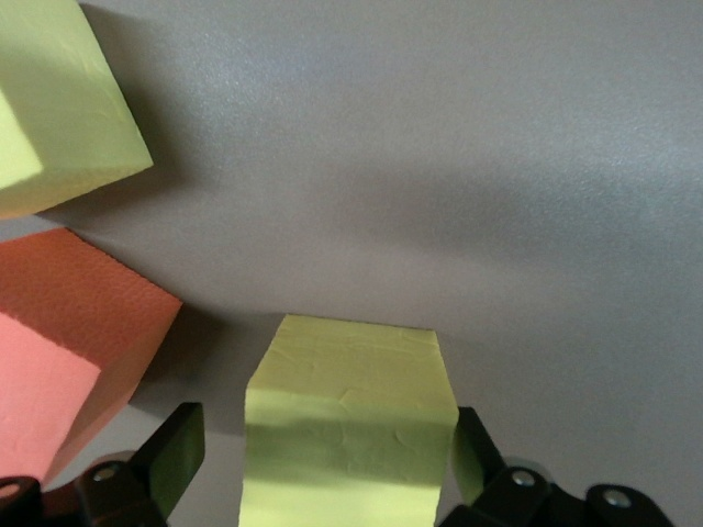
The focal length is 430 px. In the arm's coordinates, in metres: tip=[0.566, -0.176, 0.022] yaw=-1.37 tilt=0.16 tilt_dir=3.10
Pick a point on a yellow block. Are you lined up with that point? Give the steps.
Yellow block: pixel (348, 423)
Going straight down, the gripper lands at: (328, 429)
Offset right in the image ≈ 0.010 m
Offset up in the image ≈ 0.024 m
Image right, in the arm's axes = (cos(yaw), sin(yaw)) = (cos(-1.37), sin(-1.37)) = (0.199, -0.980)
Image up, in the arm's axes = (-sin(yaw), cos(yaw)) = (0.980, 0.199)
Move = offset right × image right + offset up × image up = 0.010 × (0.199, -0.980) + 0.024 × (0.980, 0.199) = (0.026, -0.005) m
New position = tip + move = (0.566, -0.176) + (0.026, -0.005) = (0.592, -0.181) m
Length of the move = √(0.026² + (-0.005)²) = 0.026 m
Lined up (within 0.02 m)? 0.026 ≥ 0.02, so no
